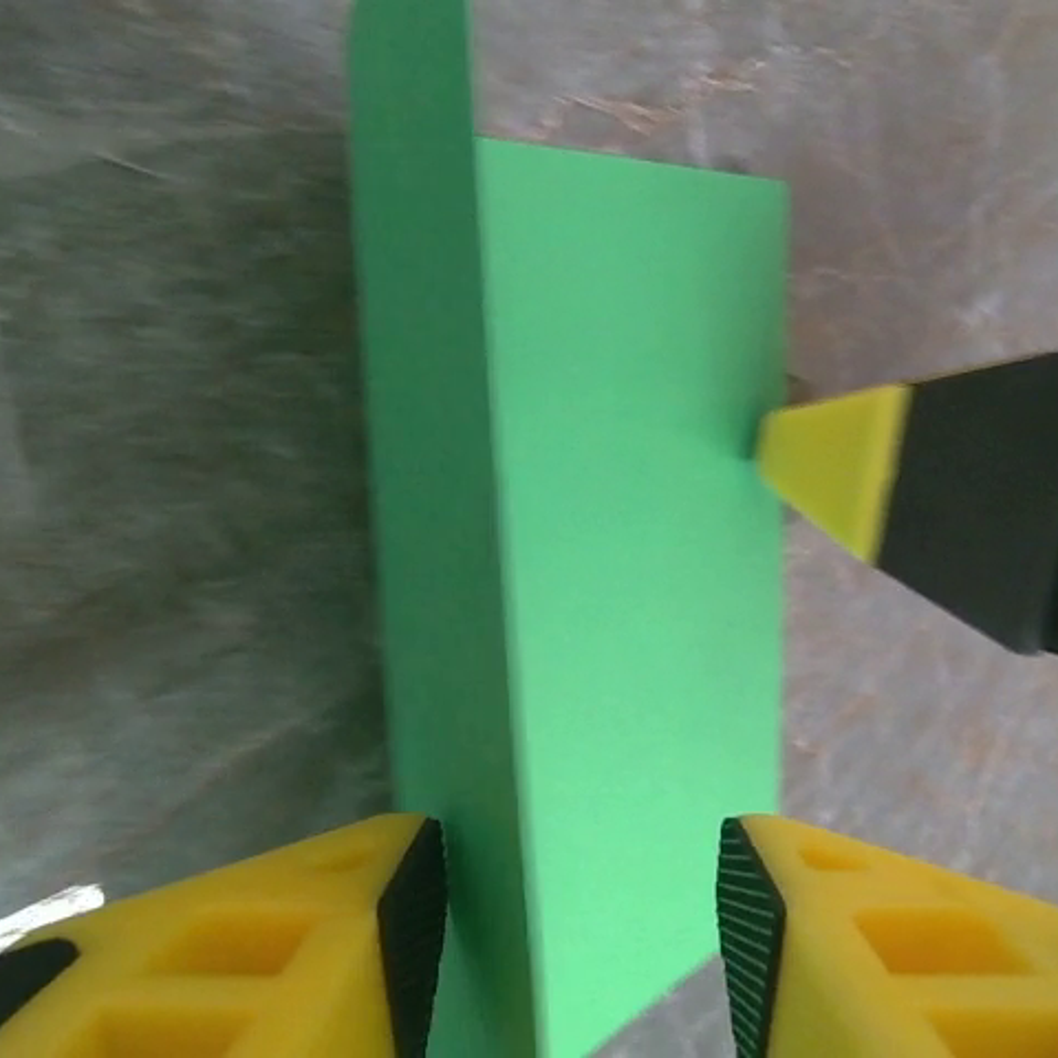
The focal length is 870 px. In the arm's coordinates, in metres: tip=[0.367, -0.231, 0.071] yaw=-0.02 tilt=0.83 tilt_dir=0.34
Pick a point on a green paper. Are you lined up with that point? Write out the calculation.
Green paper: pixel (571, 309)
Spot straight below the gripper: (314, 709)
Offset right in the picture ≈ 0.053 m
Offset up in the picture ≈ 0.061 m
Picture right, in the arm's axes = (cos(yaw), sin(yaw)) = (cos(-0.02), sin(-0.02)) = (1.000, -0.020)
Picture up, in the arm's axes = (-sin(yaw), cos(yaw)) = (0.020, 1.000)
Move = offset right * picture right + offset up * picture up = 0.053 * (1.000, -0.020) + 0.061 * (0.020, 1.000) = (0.054, 0.060) m
Target = tip + move = (0.367, -0.231) + (0.054, 0.060) = (0.421, -0.171) m
Length of the move = sqrt(0.054^2 + 0.060^2) = 0.081 m
Lined up (within 0.02 m)? 0.081 >= 0.02, so no
